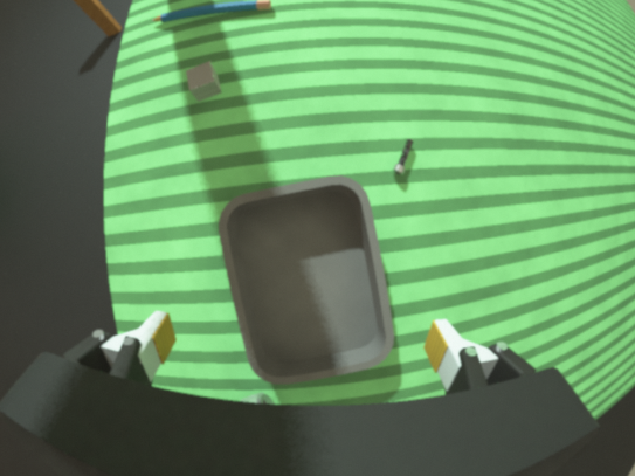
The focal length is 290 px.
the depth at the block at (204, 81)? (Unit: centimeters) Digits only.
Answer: 19.3
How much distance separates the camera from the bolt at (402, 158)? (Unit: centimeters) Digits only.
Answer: 21.4
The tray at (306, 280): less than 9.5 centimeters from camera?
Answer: no
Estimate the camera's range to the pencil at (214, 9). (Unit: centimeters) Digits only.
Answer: 20.7
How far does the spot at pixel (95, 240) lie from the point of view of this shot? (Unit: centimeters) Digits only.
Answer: 109.1
